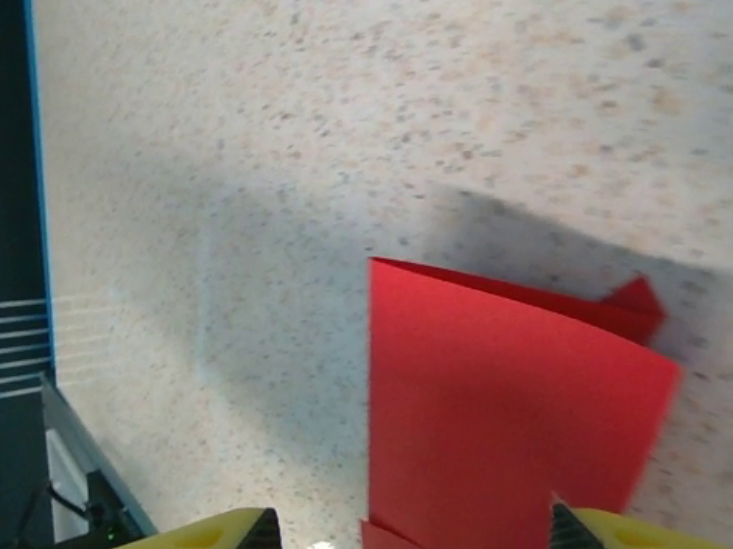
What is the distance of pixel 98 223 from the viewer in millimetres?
501

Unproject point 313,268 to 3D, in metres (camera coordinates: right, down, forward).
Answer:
(-0.022, -0.002, 0.263)

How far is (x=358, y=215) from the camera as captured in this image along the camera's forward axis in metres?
0.235

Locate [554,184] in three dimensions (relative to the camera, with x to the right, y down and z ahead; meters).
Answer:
(0.052, -0.025, 0.165)

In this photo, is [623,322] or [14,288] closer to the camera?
[623,322]

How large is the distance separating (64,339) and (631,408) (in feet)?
2.044

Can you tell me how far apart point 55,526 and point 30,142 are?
0.459m

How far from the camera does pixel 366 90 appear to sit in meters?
0.226

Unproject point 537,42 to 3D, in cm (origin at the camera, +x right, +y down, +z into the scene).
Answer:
(4.7, -6.3, 16.7)

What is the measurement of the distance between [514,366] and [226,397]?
0.739 ft

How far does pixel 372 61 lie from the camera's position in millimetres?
222

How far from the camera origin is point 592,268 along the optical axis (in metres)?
0.158

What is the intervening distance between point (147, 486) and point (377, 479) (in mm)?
334

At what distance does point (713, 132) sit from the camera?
0.132m

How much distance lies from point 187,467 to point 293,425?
15.4cm

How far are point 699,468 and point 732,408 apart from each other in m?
0.018

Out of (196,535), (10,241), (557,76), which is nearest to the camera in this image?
(196,535)

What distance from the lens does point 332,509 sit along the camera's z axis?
26.8cm

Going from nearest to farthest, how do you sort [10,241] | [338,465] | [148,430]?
1. [338,465]
2. [148,430]
3. [10,241]

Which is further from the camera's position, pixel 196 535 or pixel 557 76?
pixel 557 76

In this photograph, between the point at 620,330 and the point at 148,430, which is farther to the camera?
the point at 148,430

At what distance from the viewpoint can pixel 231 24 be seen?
0.989 feet

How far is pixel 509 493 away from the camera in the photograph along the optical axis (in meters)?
0.168
